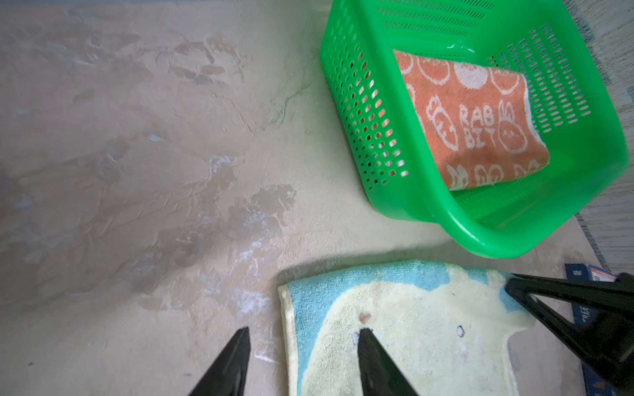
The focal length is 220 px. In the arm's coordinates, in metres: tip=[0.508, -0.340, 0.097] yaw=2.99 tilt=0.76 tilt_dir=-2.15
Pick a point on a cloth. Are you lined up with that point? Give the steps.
Cloth: pixel (441, 314)
Where the gripper would land if lowered straight down: (263, 286)
Gap right in the image ~ 0.182 m
Gap up in the image ~ -0.038 m
Image right, in the arm's axes = (cos(yaw), sin(yaw)) = (cos(2.99), sin(2.99)) = (-0.989, 0.151)
Image up, in the arm's axes = (-sin(yaw), cos(yaw)) = (-0.151, -0.989)
Move = gap right * image right + gap up * image up = 0.182 * (-0.989, 0.151) + (-0.038) * (-0.151, -0.989) = (-0.174, 0.065) m
Goal = tip + move = (0.508, -0.340) + (-0.174, 0.065) = (0.334, -0.275) m
Length of the move = sqrt((-0.174)**2 + 0.065**2) = 0.186 m
Lined up (within 0.02 m)? 0.186 >= 0.02, so no
